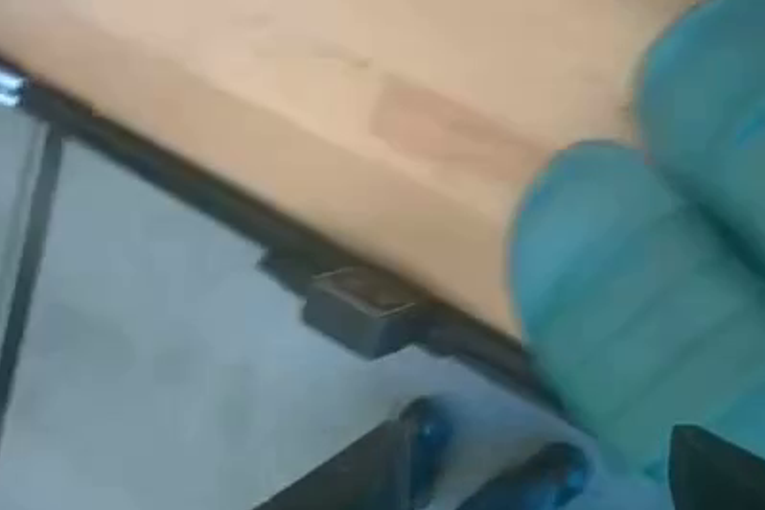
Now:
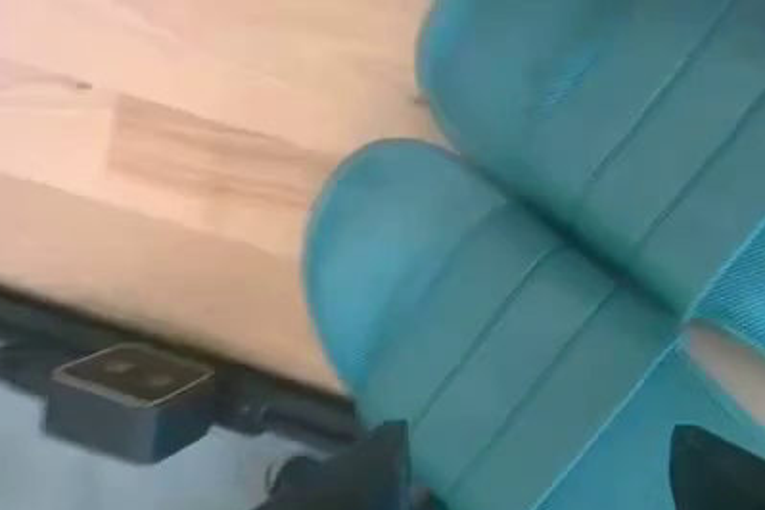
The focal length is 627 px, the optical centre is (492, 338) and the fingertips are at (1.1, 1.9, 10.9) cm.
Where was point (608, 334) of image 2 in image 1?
[749, 326]
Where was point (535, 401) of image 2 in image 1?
[676, 370]
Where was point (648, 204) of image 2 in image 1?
out of view
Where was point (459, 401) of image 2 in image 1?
[615, 359]
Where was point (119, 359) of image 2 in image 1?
[354, 277]
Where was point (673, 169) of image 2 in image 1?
out of view
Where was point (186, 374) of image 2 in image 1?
[400, 299]
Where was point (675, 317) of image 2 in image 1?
out of view
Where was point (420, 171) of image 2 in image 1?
[620, 170]
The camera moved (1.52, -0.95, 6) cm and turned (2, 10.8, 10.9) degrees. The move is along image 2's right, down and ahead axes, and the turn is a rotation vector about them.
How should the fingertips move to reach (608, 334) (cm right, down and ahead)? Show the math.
Same point in image 1: (749, 326)
Lens distortion: small
Corrected for the turn = (749, 326) rotated by (-2, -10.8, -10.9) degrees = (615, 313)
Parallax in y = 313 - 334 = -21 px
Pixels from centre = 313 - 338 = -25 px
Depth = (focal length * move down - pixels from centre * move ahead) / parallax = (627 * (-0.95) - (-25) * 6) / (-21) = (-595.65 - (-150)) / (-21) = -445.65 / (-21) = 21.2 cm
Right of the camera = (x - centre x) * depth / focal length = (608 - 492) * 21.2 / 627 = 3.9 cm
Down from the camera = (y - centre y) * depth / focal length = (334 - 338) * 21.2 / 627 = -0.1 cm
From the fingertips = (right, down, depth) - fingertips = (3.9, -0.1, 21.2) - (1.1, 1.9, 10.9) = (2.8, -2.0, 10.3) cm
Would the fingertips close on that exact spot? no
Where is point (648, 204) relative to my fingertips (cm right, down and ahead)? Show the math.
Same point in image 1: out of view, so can't triangulate
Depth: about 19.5 cm
Right of the camera = (x - centre x) * depth / focal length = (648 - 492) * 19.5 / 627 = 4.9 cm
Down from the camera = (y - centre y) * depth / focal length = (204 - 338) * 19.5 / 627 = -4.2 cm
From the fingertips = (right, down, depth) - fingertips = (4.9, -4.2, 19.5) - (1.1, 1.9, 10.9) = (3.8, -6.1, 8.6) cm
Would the fingertips close on that exact spot? no
